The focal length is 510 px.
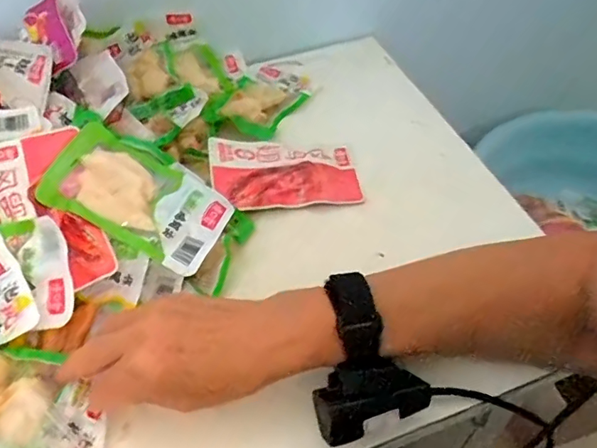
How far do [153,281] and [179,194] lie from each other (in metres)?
0.074

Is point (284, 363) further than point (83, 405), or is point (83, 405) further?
point (83, 405)

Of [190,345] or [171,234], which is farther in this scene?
[171,234]

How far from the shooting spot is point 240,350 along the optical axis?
0.304 m

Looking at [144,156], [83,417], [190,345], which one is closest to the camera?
[190,345]

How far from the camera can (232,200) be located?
0.452 m

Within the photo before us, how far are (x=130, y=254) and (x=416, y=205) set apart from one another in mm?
337

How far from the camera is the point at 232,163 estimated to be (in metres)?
0.466

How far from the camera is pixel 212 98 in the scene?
0.539 metres

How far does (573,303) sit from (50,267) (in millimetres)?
367

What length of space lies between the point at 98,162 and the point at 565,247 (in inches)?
13.83

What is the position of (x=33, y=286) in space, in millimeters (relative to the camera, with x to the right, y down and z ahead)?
(-195, 46, 372)

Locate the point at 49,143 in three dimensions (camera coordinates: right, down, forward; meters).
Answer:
(-0.202, -0.065, 0.411)

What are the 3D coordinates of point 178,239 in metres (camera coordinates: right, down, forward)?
(-0.094, 0.012, 0.397)

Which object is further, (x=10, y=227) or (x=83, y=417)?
(x=10, y=227)

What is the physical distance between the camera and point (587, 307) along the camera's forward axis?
0.335 m

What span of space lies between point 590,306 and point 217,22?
44.7cm

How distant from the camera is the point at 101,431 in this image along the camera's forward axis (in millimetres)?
338

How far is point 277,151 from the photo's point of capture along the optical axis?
18.89 inches

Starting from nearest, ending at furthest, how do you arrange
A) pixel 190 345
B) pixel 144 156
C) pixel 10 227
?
1. pixel 190 345
2. pixel 10 227
3. pixel 144 156

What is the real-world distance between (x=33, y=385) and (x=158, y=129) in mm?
244

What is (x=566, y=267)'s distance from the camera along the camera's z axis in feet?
1.104

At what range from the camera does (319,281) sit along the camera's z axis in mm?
455
